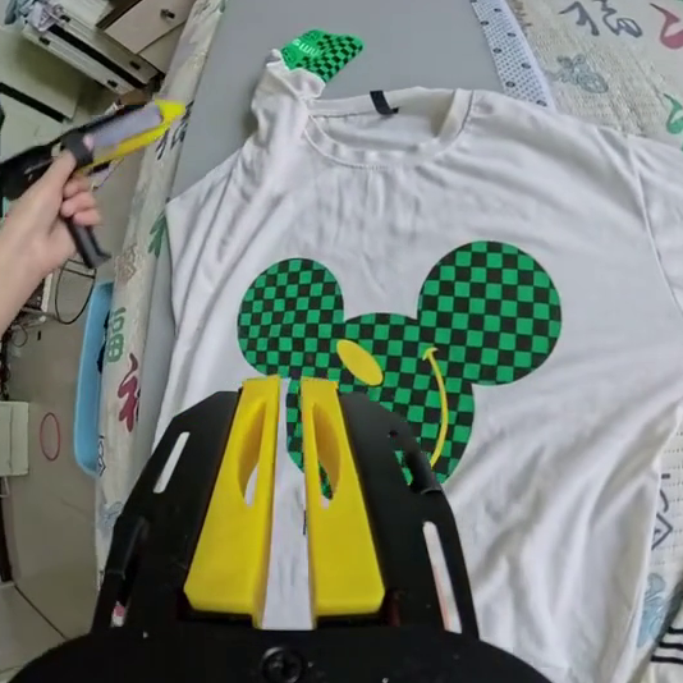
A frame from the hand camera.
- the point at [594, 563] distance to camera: 9.5in
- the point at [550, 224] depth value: 12.1in
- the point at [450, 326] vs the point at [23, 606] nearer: the point at [450, 326]
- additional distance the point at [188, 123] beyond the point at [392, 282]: 7.4in
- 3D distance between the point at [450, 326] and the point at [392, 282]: 2.8in
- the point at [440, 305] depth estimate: 13.1in
